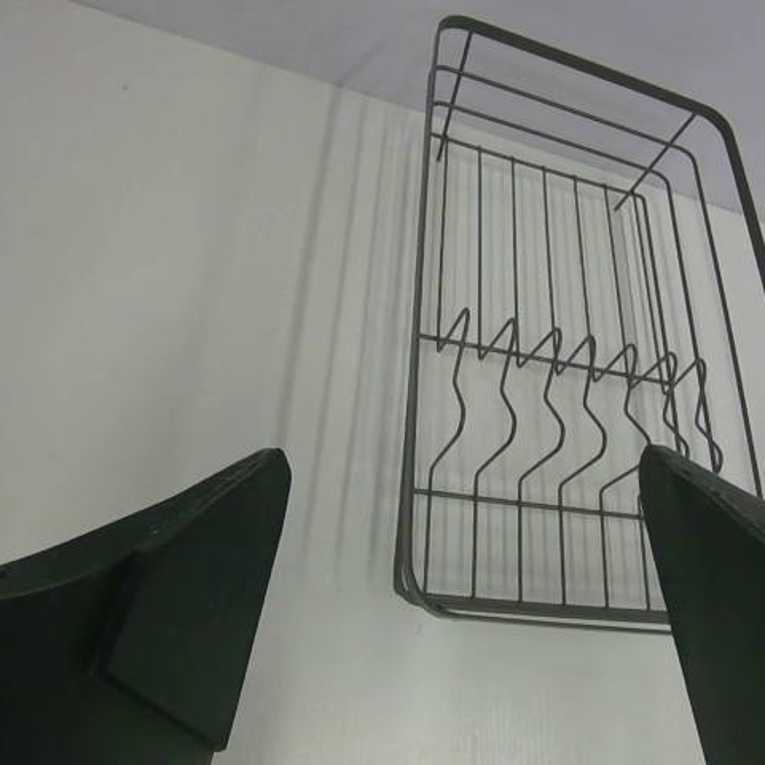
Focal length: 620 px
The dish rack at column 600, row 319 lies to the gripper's right.
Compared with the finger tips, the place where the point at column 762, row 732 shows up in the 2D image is lower.
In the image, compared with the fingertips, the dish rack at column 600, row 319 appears higher.
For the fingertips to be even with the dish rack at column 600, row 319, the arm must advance 290 mm.
